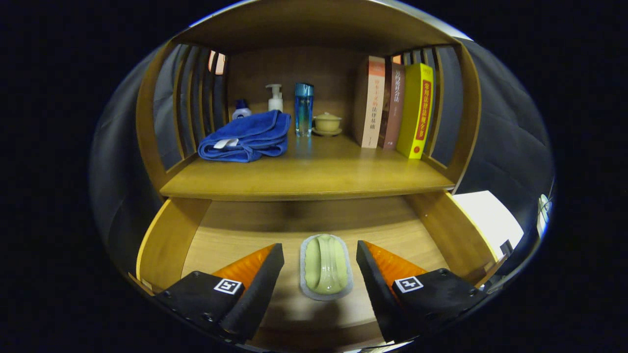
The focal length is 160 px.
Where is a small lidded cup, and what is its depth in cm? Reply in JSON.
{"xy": [327, 123], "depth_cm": 41.8}
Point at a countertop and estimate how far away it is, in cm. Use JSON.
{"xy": [314, 177], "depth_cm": 24.0}
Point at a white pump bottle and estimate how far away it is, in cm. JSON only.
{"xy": [275, 98], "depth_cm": 40.4}
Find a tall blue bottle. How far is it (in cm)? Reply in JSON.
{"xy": [303, 108], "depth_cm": 41.3}
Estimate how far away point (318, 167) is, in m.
0.271
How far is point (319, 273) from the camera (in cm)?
19.5
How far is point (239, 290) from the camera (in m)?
0.060
